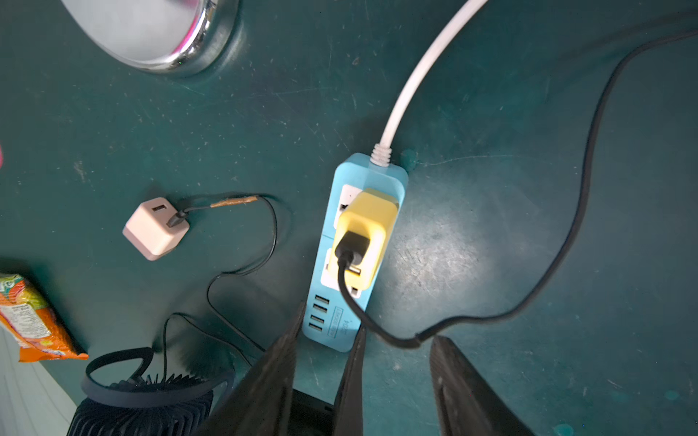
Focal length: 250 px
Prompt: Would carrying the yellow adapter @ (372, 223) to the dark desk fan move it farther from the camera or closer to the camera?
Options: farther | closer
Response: farther

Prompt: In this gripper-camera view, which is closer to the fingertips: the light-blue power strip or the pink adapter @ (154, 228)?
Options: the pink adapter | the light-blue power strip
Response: the light-blue power strip

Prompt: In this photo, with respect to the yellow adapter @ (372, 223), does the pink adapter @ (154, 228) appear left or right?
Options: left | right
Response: left

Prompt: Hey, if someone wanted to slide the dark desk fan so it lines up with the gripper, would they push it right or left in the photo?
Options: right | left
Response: right

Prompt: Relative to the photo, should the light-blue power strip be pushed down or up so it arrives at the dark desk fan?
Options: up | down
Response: down

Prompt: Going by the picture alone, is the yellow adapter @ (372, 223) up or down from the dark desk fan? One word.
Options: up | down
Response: up

